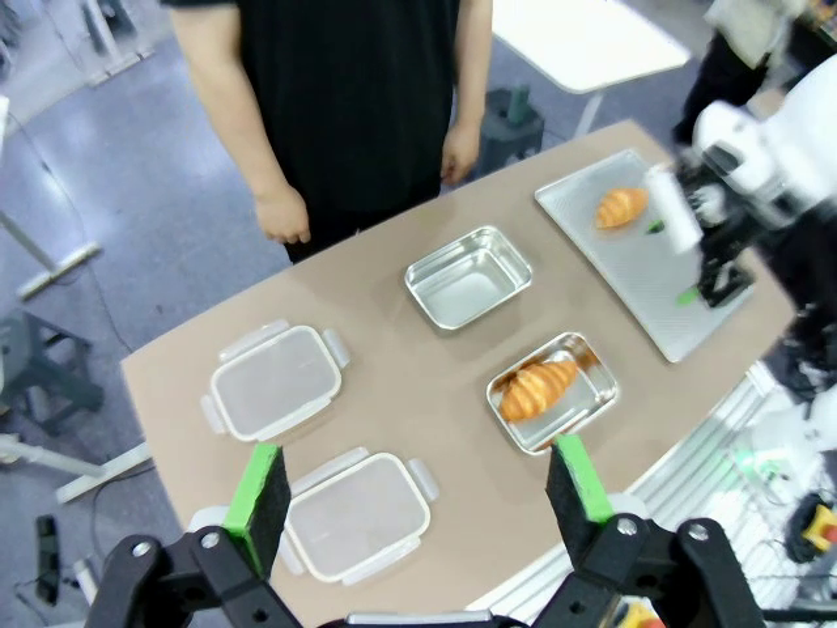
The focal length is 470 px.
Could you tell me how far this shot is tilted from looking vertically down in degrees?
25°.
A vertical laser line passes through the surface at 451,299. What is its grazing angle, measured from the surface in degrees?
88°.
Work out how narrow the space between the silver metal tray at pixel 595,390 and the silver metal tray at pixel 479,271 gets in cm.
9.9 cm.
